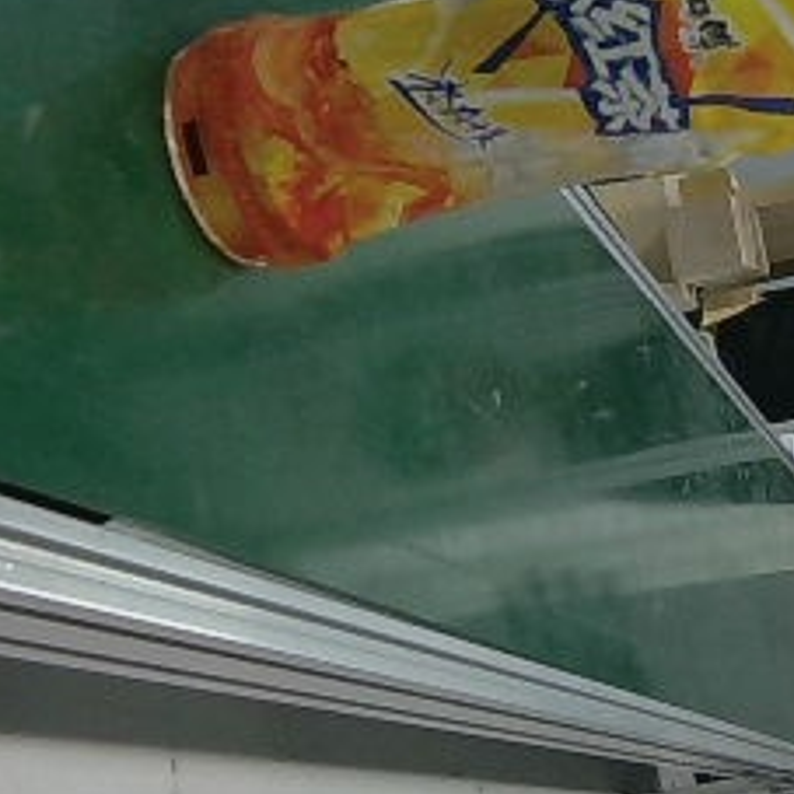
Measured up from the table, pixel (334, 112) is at 4.7 cm.
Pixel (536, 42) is 10.0 cm above the table.
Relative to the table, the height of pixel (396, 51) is 6.5 cm.
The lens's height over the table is 19.3 cm.
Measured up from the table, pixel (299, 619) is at 0.0 cm.
